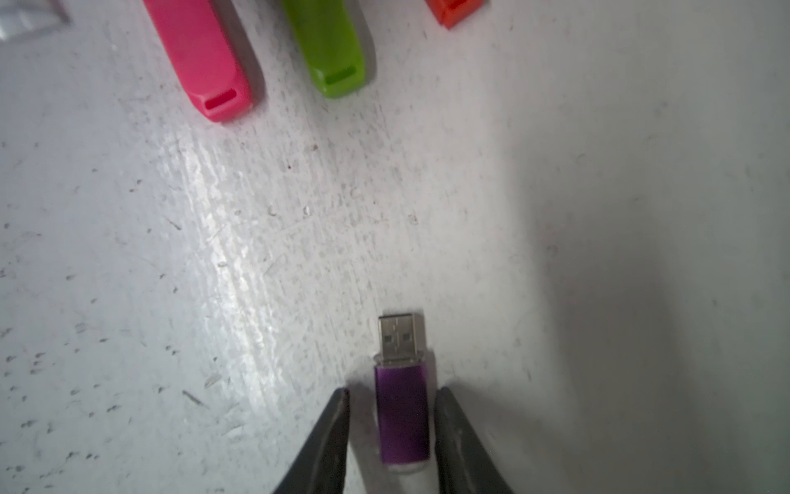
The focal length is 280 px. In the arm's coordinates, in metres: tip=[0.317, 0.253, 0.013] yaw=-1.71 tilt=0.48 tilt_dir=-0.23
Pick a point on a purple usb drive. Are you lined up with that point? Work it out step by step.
Purple usb drive: pixel (402, 420)
Where the gripper would land: (394, 403)
Error right in the image ≈ 0.003 m
Error up in the image ≈ -0.004 m
Image right, in the arm's axes = (cos(yaw), sin(yaw)) = (cos(-1.71), sin(-1.71)) = (-0.139, -0.990)
Image up, in the arm's axes = (-sin(yaw), cos(yaw)) = (0.990, -0.139)
Move = error right × image right + error up × image up = 0.003 × (-0.139, -0.990) + (-0.004) × (0.990, -0.139) = (-0.004, -0.002) m
New position = tip + move = (0.317, 0.253) + (-0.004, -0.002) = (0.313, 0.251) m
Length of the move = √((-0.004)² + (-0.002)²) = 0.004 m
Lined up (within 0.02 m)? 0.004 < 0.02, so yes
